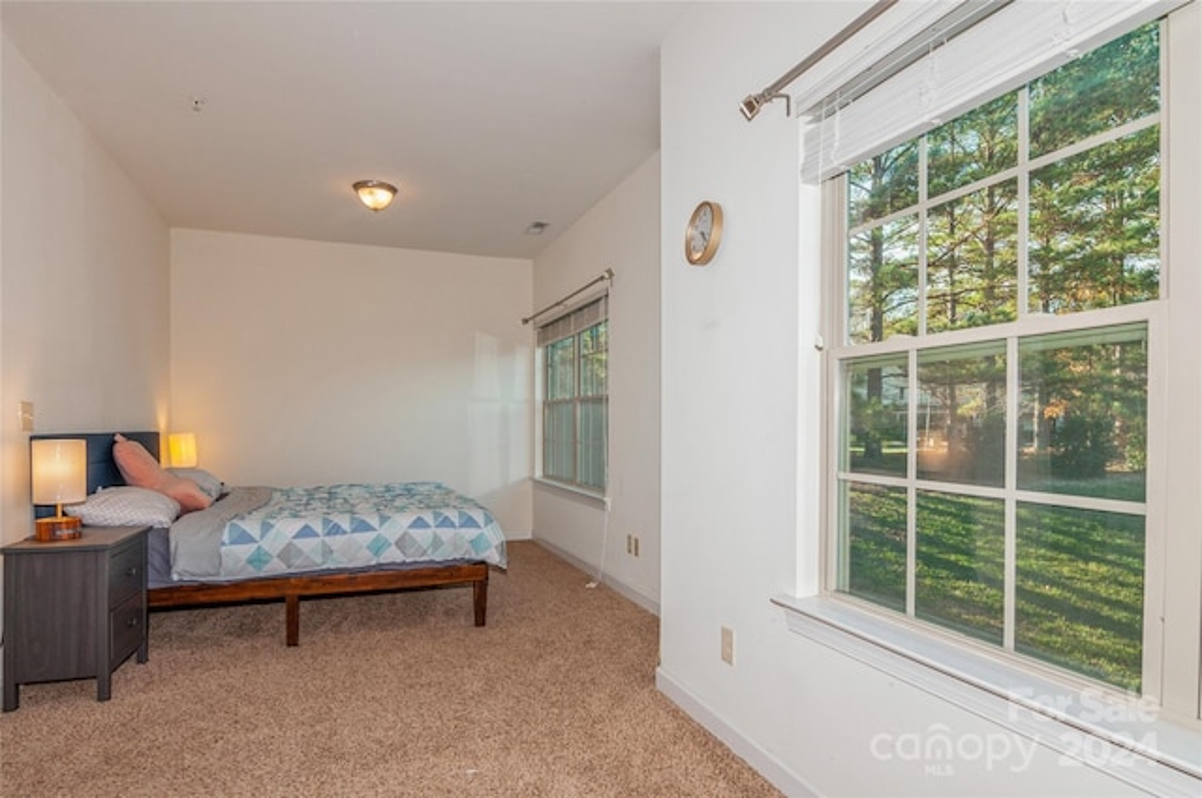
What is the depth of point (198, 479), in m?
4.422
